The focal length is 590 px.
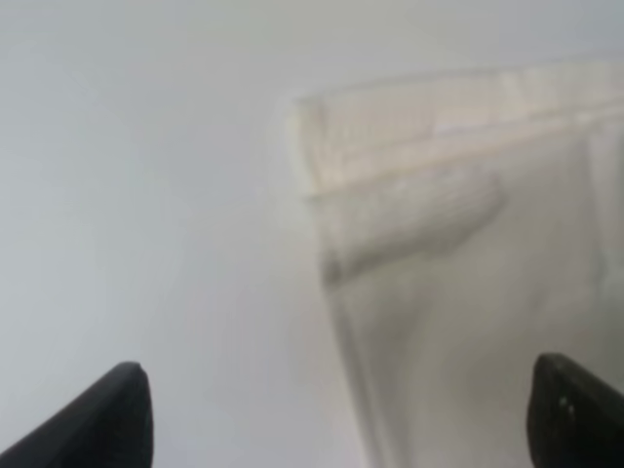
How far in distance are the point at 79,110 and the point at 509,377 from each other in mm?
160

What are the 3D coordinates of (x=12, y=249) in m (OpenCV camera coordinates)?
(-0.095, 0.004, 0.186)

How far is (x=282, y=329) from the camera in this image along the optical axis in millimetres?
186

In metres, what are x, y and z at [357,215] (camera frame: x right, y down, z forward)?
(0.013, -0.007, 0.188)

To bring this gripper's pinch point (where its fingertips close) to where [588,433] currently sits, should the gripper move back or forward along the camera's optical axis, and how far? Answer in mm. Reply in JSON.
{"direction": "back", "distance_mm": 26}

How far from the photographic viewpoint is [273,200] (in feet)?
0.606

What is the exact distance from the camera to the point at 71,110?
18.5 centimetres

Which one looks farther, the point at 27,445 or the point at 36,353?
the point at 36,353

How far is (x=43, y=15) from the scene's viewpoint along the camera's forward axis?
0.185m

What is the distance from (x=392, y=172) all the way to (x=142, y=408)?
108mm

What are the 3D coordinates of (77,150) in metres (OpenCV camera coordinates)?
(-0.075, -0.027, 0.185)

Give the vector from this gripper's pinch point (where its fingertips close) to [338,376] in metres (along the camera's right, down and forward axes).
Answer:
(0.003, 0.014, 0.062)

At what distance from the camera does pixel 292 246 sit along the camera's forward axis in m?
0.185

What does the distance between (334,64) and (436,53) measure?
32 mm

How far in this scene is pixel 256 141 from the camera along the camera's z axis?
0.184 meters

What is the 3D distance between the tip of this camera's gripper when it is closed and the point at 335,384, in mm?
65

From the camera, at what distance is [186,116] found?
0.605 ft

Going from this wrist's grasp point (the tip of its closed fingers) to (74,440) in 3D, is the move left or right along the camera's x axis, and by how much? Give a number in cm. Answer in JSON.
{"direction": "left", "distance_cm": 4.0}

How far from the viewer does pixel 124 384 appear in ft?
0.353

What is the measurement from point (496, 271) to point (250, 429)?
0.093m

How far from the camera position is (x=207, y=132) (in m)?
0.185

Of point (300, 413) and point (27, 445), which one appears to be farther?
point (300, 413)

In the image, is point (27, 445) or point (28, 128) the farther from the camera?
point (28, 128)

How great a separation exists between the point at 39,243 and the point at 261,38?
3.70 inches

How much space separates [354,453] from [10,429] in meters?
0.109
